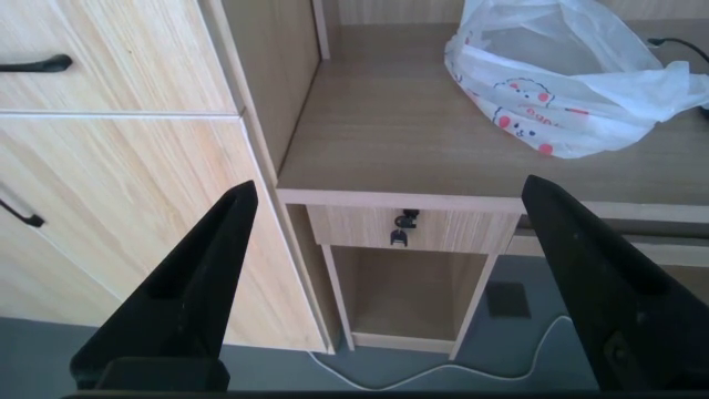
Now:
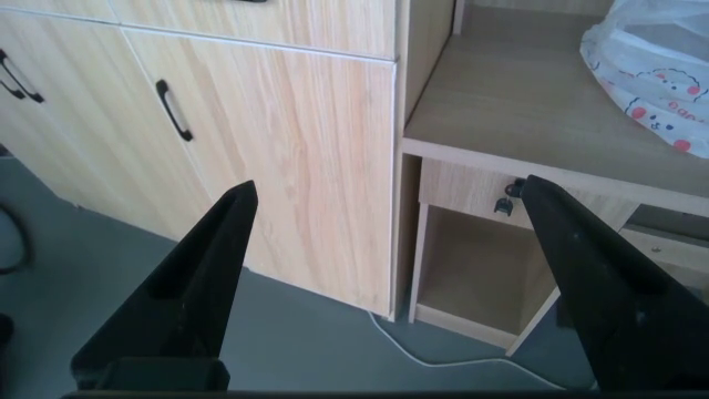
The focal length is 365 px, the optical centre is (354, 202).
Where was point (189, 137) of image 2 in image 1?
[40, 222]
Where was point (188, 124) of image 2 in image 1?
[33, 209]
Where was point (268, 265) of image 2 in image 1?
hidden
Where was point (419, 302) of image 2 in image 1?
[353, 330]
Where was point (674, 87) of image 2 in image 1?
[526, 95]
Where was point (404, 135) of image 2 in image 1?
[278, 186]
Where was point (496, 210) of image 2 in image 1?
[392, 241]
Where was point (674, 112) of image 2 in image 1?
[532, 118]
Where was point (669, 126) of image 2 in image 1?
[532, 132]
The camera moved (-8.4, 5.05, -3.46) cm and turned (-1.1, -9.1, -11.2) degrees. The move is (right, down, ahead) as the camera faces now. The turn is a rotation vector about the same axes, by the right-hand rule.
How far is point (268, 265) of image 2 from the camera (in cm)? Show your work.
Same point in image 1: hidden, so can't triangulate
Depth ~ 94.8 cm
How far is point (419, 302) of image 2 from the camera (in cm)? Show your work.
Same point in image 1: (353, 330)
Lens distortion: small
Corrected for the turn = (353, 330) rotated by (1.1, 9.1, 11.2) degrees = (387, 326)
Shift in x = 387 - 419 = -32 px
Pixels from centre = 387 - 354 = 33 px
Depth = (focal length * move right - pixels from centre * move ahead) / shift = (365 * (-8.4) - 33 * (-3.46)) / (-32) = (-3066 - (-114.18)) / (-32) = -2951.82 / (-32) = 92.2 cm
